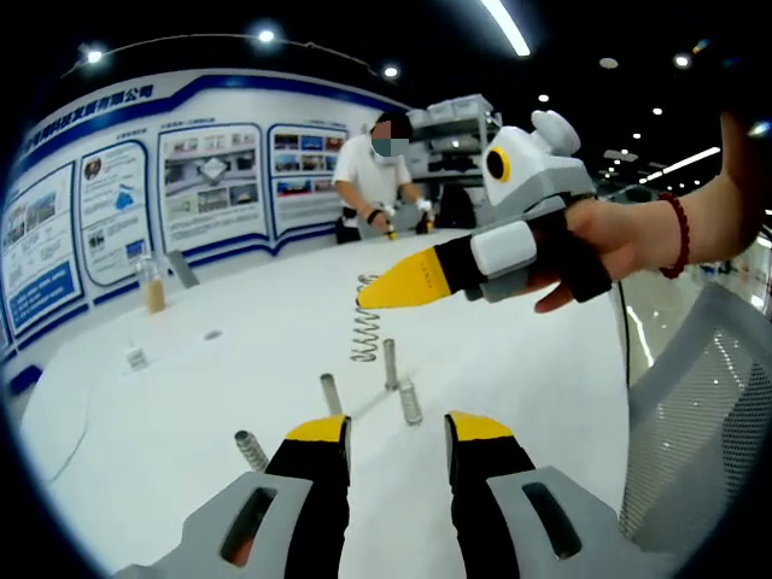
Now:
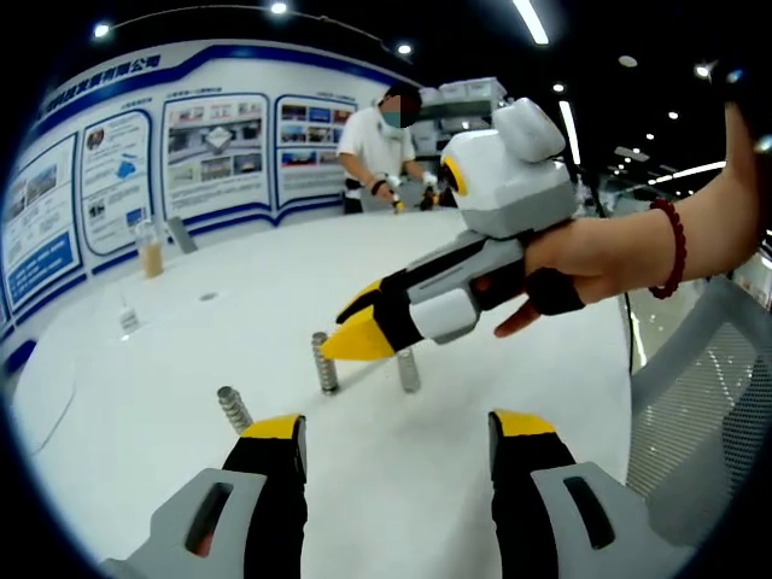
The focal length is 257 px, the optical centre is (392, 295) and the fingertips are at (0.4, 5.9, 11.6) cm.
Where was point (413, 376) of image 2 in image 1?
[414, 409]
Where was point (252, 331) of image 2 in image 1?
[260, 371]
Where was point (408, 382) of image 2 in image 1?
[410, 416]
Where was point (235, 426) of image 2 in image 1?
[252, 465]
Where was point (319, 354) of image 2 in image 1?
[327, 394]
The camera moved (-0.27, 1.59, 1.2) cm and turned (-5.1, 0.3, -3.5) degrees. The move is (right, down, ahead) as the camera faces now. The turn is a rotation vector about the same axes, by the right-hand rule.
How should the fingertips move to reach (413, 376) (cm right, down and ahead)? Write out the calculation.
Same point in image 1: (414, 409)
Lens distortion: small
With the camera's turn undone = (414, 409) rotated by (5.1, -0.3, 3.5) degrees = (406, 384)
Parallax in y = 384 − 376 = 8 px, too small to triangulate
Depth by eye ≈ 21.6 cm
Right of the camera ≈ 1.8 cm
Down from the camera ≈ 7.0 cm
From the fingertips = (right, down, depth) − fingertips = (1.8, 7.0, 21.6) − (0.4, 5.9, 11.6) = (1.4, 1.1, 10.0) cm
Between the fingers? no
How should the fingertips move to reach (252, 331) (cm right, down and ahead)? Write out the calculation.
Same point in image 1: (260, 371)
Lens distortion: too large to triangulate
Depth by eye ≈ 29.2 cm
Right of the camera ≈ -17.9 cm
Down from the camera ≈ 4.5 cm
From the fingertips = (right, down, depth) − fingertips = (-17.9, 4.5, 29.2) − (0.4, 5.9, 11.6) = (-18.3, -1.4, 17.6) cm
Between the fingers? no
